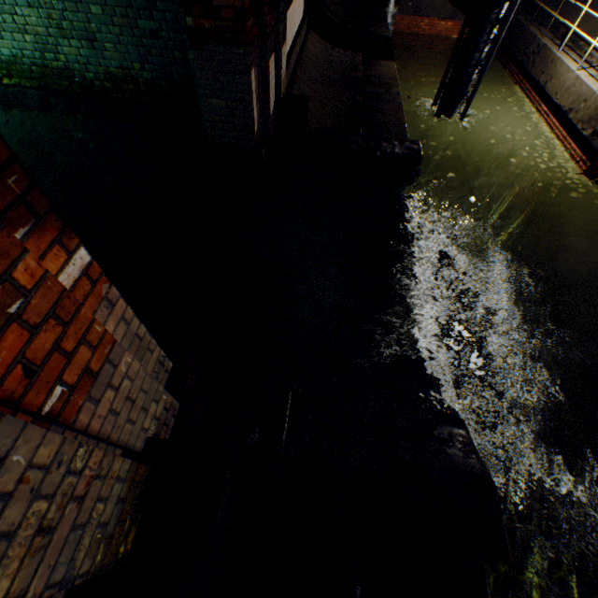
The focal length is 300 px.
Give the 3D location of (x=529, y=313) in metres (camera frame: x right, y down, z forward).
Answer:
(7.21, 0.45, 9.36)

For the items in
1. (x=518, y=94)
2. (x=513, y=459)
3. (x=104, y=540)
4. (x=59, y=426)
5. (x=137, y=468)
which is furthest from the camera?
(x=518, y=94)

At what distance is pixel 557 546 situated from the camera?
20.5 feet

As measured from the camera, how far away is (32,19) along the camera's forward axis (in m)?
3.82

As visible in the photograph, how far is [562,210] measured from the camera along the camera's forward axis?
7945mm

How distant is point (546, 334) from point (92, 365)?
11503mm

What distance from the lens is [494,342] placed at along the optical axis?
896 centimetres

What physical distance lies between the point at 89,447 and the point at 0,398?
0.36 m

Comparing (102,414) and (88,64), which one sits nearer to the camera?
(102,414)

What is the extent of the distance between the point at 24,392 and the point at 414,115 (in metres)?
18.6

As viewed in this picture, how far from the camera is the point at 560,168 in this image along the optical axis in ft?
25.6

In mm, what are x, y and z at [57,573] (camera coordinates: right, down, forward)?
(-808, 917, 1000)

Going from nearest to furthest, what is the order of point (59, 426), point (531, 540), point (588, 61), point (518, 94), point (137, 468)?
point (59, 426) < point (137, 468) < point (531, 540) < point (588, 61) < point (518, 94)

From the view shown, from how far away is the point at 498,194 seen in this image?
33.9 ft

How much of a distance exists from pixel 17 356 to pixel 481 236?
486 inches

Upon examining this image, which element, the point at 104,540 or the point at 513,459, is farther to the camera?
the point at 513,459

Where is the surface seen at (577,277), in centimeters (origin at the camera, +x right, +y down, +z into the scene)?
(893, -67, 958)

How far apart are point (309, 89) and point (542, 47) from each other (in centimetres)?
875

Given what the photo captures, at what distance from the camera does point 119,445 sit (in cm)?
148

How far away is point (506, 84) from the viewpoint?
35.0 feet

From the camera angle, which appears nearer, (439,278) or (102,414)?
(102,414)

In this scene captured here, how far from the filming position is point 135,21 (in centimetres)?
371

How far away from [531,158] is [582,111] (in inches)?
67.8
